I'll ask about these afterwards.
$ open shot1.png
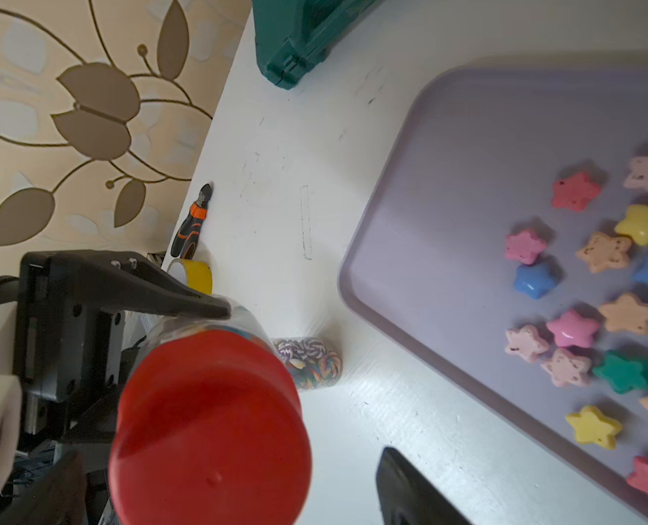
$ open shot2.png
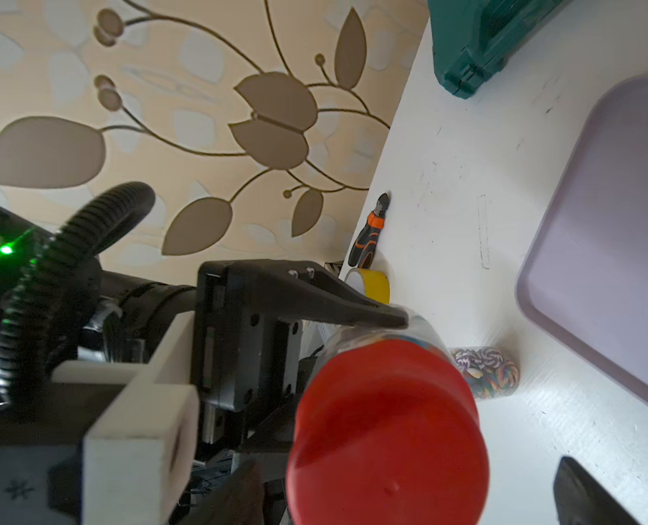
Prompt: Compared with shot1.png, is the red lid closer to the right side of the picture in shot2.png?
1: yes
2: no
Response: 1

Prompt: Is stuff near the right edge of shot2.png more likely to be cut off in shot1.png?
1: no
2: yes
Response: 1

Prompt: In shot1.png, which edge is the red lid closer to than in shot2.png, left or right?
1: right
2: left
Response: 2

